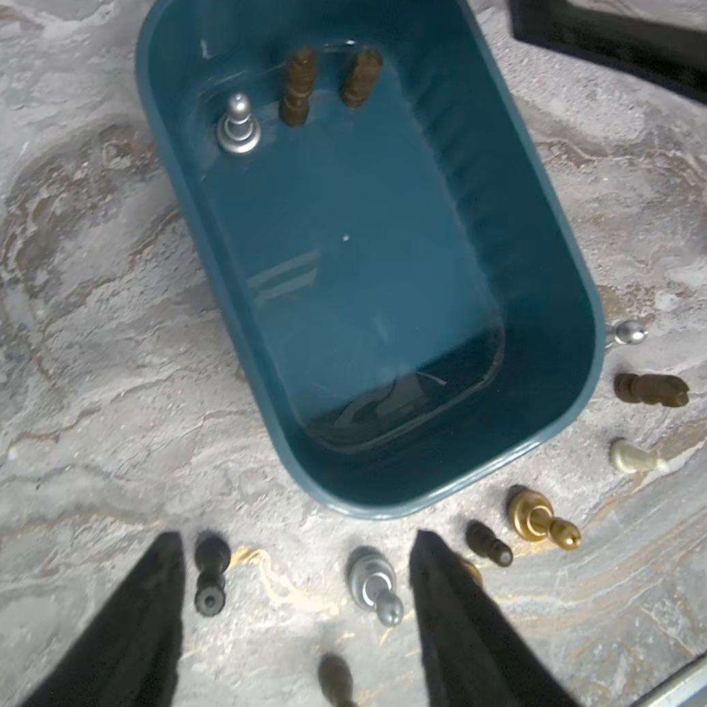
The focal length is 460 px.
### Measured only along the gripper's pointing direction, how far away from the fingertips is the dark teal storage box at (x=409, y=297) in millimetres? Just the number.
176

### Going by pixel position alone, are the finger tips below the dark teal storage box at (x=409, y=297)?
yes

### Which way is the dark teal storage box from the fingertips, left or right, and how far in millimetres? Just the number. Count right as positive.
62

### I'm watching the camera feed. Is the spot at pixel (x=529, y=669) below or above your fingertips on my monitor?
below

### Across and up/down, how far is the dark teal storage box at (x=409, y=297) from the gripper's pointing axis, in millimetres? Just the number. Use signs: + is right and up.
62, -30

